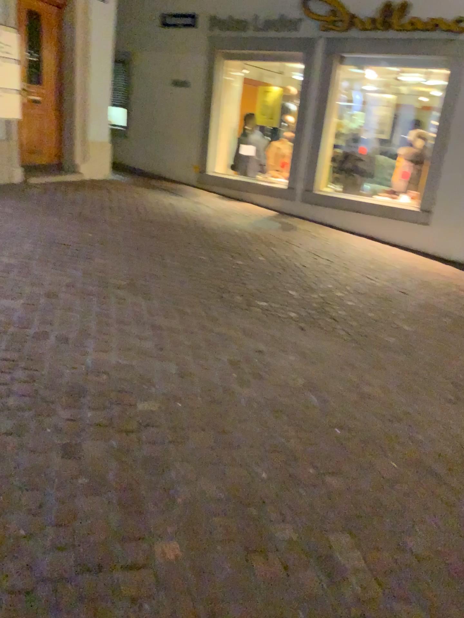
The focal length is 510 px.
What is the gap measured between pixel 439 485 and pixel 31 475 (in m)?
1.73

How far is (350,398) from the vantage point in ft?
9.47

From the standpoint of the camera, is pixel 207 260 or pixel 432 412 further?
pixel 207 260

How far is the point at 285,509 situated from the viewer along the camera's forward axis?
1910 mm

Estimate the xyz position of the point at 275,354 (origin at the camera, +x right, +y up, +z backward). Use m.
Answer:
(0.28, -0.33, -3.22)

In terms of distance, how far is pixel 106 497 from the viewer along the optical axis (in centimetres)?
175

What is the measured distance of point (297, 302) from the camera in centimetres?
433

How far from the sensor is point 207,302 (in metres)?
3.84

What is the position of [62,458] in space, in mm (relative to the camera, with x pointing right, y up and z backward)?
(-617, -575, -1878)

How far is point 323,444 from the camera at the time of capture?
2.38 m

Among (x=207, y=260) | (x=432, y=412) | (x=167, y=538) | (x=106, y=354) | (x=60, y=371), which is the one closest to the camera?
(x=167, y=538)

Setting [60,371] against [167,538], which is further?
[60,371]

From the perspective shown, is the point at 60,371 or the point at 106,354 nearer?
the point at 60,371

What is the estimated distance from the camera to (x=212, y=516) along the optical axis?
5.86 feet

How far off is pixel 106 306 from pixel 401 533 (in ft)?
7.18

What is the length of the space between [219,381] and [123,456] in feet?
2.83

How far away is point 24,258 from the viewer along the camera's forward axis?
383cm

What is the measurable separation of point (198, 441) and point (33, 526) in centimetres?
77

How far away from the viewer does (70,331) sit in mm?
2885

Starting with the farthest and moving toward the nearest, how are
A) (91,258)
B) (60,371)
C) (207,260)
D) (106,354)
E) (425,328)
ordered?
(207,260) → (425,328) → (91,258) → (106,354) → (60,371)

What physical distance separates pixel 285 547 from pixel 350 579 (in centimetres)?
23

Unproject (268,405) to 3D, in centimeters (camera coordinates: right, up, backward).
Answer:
(19, -53, -261)

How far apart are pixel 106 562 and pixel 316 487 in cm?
91
